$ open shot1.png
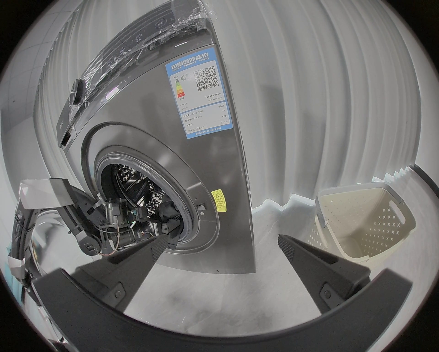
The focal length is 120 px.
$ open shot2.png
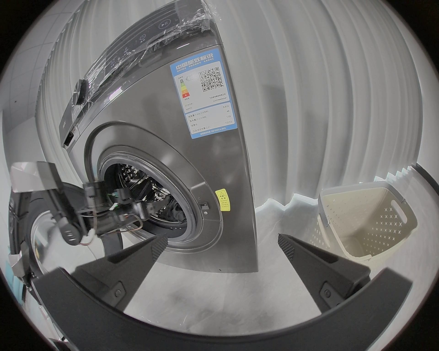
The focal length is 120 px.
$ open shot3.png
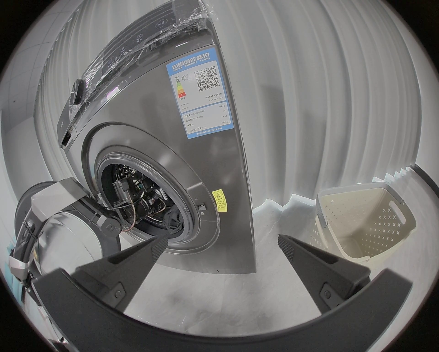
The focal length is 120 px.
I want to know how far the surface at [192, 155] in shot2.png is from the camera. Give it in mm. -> The surface at [192, 155] in shot2.png sits 182 mm from the camera.
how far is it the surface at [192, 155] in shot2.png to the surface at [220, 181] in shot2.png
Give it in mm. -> As the crow flies, the surface at [192, 155] in shot2.png to the surface at [220, 181] in shot2.png is 62 mm.
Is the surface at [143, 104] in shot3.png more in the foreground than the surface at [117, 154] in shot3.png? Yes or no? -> yes
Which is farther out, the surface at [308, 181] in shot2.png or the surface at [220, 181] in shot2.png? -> For the surface at [308, 181] in shot2.png versus the surface at [220, 181] in shot2.png, the deeper object is the surface at [308, 181] in shot2.png.
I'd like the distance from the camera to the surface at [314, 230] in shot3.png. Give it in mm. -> The distance from the camera to the surface at [314, 230] in shot3.png is 325 mm.
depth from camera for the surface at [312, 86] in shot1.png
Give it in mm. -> From the lens, the surface at [312, 86] in shot1.png is about 380 mm away.
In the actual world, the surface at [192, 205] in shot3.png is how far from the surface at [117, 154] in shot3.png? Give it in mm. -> The actual distance between the surface at [192, 205] in shot3.png and the surface at [117, 154] in shot3.png is close to 196 mm.
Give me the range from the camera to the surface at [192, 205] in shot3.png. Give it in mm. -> The estimated depth of the surface at [192, 205] in shot3.png from the camera is 246 mm.
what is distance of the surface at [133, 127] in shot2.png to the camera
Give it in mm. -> The surface at [133, 127] in shot2.png is at a depth of 168 mm.
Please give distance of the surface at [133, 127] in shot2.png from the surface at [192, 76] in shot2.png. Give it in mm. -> The actual distance between the surface at [133, 127] in shot2.png and the surface at [192, 76] in shot2.png is close to 130 mm.
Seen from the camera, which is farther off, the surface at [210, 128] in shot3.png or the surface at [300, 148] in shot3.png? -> Comparing the surface at [300, 148] in shot3.png and the surface at [210, 128] in shot3.png, the more distant object is the surface at [300, 148] in shot3.png.
